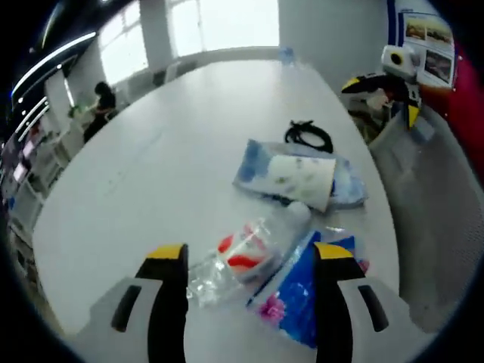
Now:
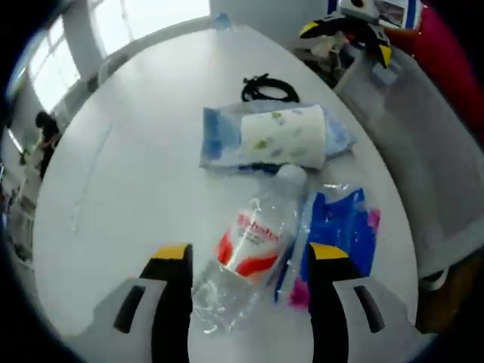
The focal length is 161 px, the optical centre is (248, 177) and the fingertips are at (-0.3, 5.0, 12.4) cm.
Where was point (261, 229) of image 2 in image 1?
[258, 240]
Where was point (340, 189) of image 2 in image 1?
[335, 232]
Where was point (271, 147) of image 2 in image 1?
[287, 184]
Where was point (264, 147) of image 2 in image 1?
[282, 183]
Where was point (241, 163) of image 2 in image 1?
[264, 191]
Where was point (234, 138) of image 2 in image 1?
[265, 170]
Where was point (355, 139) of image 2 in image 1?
[367, 195]
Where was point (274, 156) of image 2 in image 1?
[288, 192]
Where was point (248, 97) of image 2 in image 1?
[290, 139]
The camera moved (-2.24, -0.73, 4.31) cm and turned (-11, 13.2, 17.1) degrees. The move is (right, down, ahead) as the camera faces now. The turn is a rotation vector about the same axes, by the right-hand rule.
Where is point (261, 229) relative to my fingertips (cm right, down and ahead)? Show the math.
Same point in image 1: (258, 240)
Lens distortion: small
With the camera's turn undone = (258, 240) rotated by (11, -13.2, -17.1) degrees = (234, 207)
Parallax in x = 234 - 261 = -27 px
Pixels from centre = 234 - 248 = -14 px
Depth = (focal length * move right - pixels from centre * move ahead) / parallax = (161 * (-2.24) - (-14) * 4.31) / (-27) = (-360.64 - (-60.34)) / (-27) = -300.3 / (-27) = 11.1 cm
Right of the camera ~ 1.0 cm
Down from the camera ~ 3.7 cm
Offset = (right, down, depth) - fingertips = (1.0, 3.7, 11.1) - (-0.3, 5.0, 12.4) = (1.3, -1.3, -1.3) cm
Between the fingers? maybe
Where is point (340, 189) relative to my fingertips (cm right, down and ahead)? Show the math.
Same point in image 1: (335, 232)
Lens distortion: too large to triangulate
Estimated depth ~ 14.7 cm
Right of the camera ~ 9.6 cm
Down from the camera ~ 1.2 cm
Offset = (right, down, depth) - fingertips = (9.6, 1.2, 14.7) - (-0.3, 5.0, 12.4) = (9.9, -3.8, 2.3) cm
Between the fingers? no
